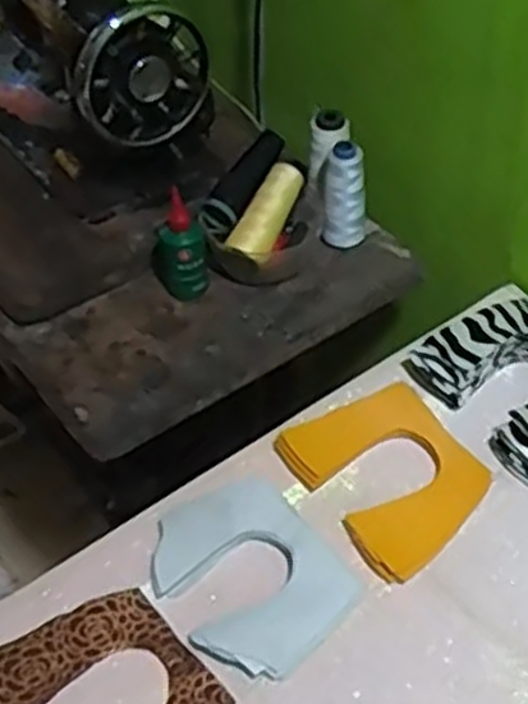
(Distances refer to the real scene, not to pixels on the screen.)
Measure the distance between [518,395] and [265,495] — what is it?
243 mm

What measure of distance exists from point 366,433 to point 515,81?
1.120ft

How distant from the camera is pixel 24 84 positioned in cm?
116.6

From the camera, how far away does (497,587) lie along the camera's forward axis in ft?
2.224

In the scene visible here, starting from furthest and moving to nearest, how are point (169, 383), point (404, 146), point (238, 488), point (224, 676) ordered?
point (404, 146), point (169, 383), point (238, 488), point (224, 676)

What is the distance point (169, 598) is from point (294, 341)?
0.295 m

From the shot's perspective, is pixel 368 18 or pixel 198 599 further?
pixel 368 18

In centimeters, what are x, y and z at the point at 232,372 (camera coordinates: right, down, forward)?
(-2.8, 1.9, 85.0)

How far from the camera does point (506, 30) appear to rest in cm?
77.1

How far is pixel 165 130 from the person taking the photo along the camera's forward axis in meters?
0.926

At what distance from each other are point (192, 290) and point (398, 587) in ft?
1.240

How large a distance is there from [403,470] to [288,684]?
0.645ft

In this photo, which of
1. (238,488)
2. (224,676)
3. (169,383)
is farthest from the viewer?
(169,383)

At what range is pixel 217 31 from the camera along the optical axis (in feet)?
3.846

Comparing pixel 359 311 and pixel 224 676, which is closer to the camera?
pixel 224 676

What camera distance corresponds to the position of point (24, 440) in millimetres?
1695

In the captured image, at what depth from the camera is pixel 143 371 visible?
854 mm

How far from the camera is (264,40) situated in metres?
1.055

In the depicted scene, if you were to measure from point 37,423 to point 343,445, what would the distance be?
104.6 centimetres

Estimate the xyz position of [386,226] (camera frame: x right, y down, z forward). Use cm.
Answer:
(13.8, -14.0, 100.6)

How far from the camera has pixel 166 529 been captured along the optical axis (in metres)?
0.710

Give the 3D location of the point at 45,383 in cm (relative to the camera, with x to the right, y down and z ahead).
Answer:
(-20.0, 3.0, 86.4)

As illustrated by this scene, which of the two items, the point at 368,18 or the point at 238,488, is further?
the point at 368,18
